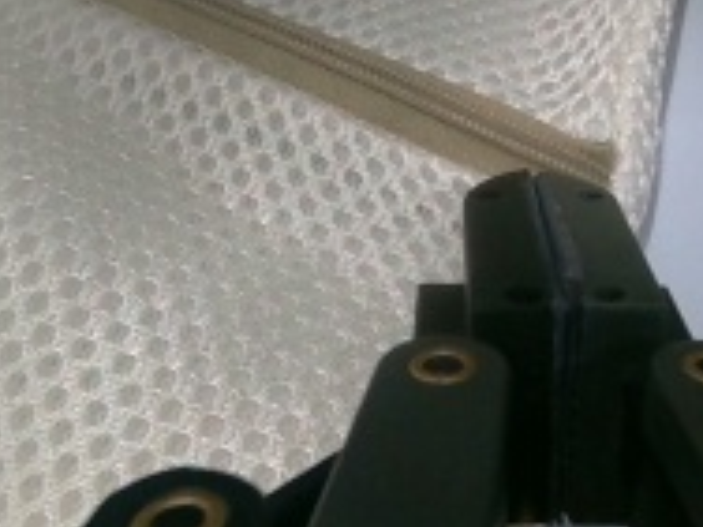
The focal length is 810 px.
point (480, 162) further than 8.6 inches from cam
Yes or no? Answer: no
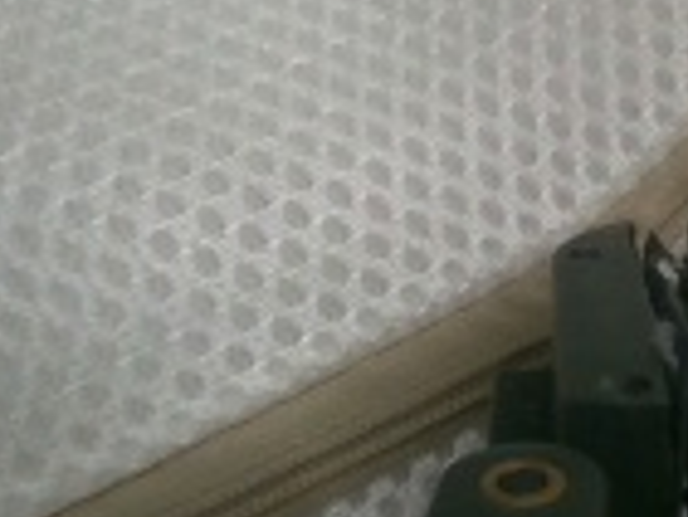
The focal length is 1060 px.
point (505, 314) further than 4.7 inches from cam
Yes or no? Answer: no
